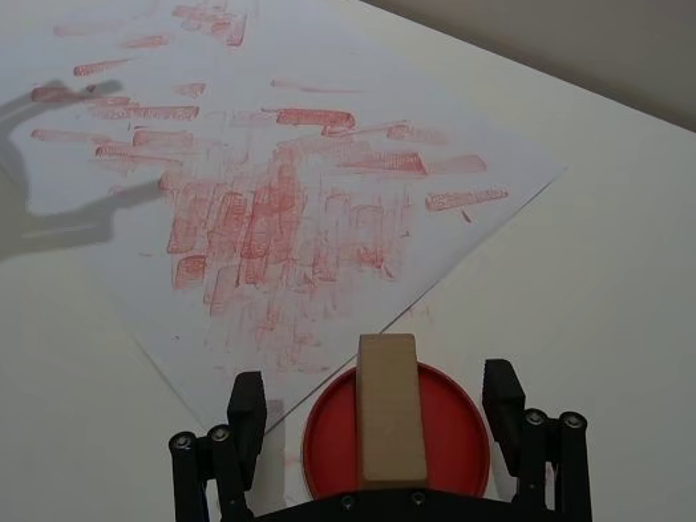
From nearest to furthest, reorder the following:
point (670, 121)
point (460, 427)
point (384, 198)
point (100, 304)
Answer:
point (460, 427), point (100, 304), point (384, 198), point (670, 121)

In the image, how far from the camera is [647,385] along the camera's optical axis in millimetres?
210

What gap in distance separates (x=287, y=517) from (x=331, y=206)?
6.50 inches

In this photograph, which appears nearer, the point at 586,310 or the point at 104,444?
the point at 104,444

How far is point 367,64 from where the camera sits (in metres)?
0.309

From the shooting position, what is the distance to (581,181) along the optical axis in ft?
0.859

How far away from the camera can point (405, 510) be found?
11.1 centimetres

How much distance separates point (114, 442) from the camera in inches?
7.72

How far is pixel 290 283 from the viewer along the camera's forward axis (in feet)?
0.760

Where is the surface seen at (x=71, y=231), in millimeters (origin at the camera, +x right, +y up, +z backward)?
(-129, 14, -245)

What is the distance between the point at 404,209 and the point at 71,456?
172mm

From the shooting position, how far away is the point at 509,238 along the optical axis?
24.7 cm

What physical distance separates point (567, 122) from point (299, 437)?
0.706 ft

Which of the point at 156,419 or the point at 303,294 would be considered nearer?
the point at 156,419

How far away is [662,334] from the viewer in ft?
0.727

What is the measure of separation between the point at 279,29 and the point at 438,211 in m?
0.165

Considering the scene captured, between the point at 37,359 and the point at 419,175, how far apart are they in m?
0.188

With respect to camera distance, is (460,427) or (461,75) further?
(461,75)

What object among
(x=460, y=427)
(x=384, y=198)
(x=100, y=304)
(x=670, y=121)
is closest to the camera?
(x=460, y=427)

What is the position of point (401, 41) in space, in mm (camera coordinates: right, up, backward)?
(34, 137, -321)

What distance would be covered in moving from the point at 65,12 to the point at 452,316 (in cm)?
31.2

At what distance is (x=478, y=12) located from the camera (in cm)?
31.2

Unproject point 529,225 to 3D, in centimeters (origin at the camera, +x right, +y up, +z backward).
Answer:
(8.8, 1.7, -25.0)
